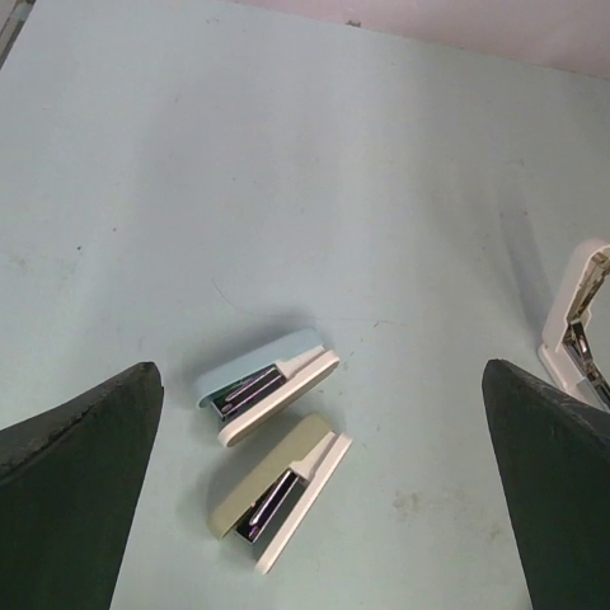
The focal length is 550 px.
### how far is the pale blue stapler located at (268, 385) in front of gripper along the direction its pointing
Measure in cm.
12.1cm

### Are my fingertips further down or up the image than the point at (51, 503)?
Up

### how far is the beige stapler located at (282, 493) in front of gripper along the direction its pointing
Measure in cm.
4.9cm

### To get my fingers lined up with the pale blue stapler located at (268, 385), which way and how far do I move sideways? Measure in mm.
Left: 41mm

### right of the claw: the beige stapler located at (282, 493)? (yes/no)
No

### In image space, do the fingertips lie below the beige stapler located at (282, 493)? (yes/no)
No

